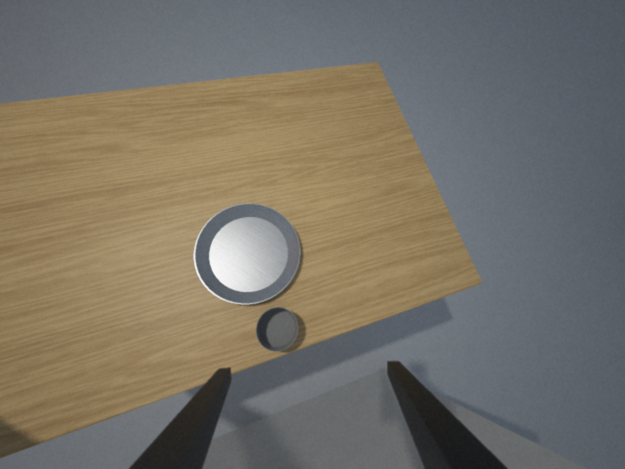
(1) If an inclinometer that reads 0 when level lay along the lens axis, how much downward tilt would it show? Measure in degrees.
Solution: 71 deg
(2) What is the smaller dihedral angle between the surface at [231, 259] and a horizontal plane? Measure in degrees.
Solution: 0 deg
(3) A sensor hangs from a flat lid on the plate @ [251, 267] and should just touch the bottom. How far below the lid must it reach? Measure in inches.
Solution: 0.6 inches
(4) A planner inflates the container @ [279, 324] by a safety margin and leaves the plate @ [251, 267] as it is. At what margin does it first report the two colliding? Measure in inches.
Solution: 0.6 inches
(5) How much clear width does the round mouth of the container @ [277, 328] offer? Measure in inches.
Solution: 2.5 inches
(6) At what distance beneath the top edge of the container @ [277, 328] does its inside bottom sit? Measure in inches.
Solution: 1.5 inches
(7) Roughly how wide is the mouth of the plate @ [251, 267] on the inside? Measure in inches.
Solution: 7.1 inches
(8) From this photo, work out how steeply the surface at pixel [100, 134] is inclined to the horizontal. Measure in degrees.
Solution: 0 deg
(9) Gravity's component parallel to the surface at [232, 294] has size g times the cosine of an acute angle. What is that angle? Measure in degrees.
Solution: 53 deg
